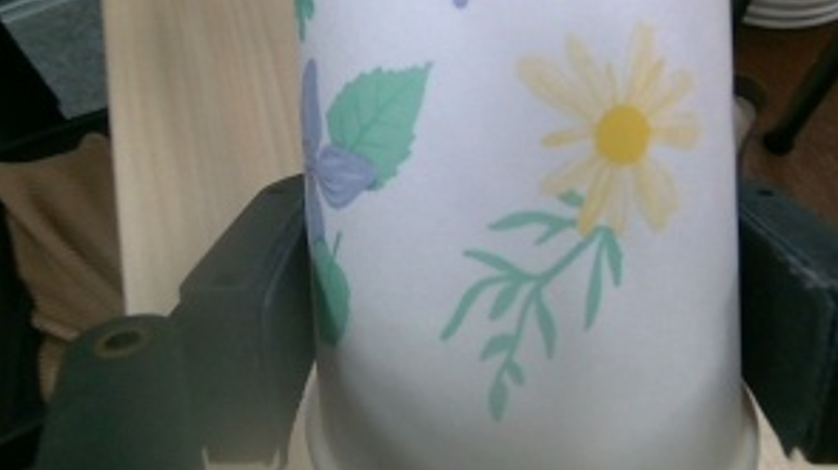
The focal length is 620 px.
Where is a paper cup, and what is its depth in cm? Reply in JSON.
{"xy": [514, 9], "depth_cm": 5.2}
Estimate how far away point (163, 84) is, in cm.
22.9
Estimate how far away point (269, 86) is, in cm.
22.3
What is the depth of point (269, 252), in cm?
6.6
